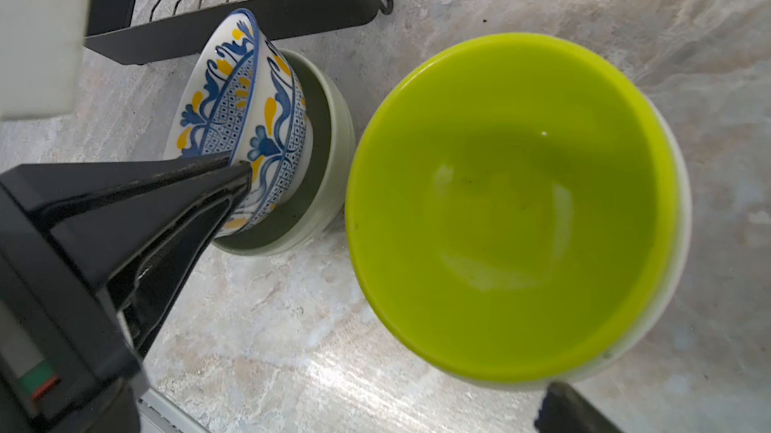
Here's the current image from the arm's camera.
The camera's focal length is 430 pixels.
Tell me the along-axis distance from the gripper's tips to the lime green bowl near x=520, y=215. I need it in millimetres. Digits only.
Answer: 95
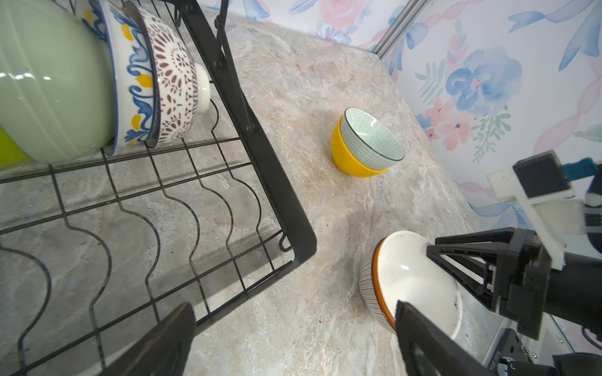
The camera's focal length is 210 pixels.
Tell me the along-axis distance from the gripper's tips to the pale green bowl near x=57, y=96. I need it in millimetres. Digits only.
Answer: 78
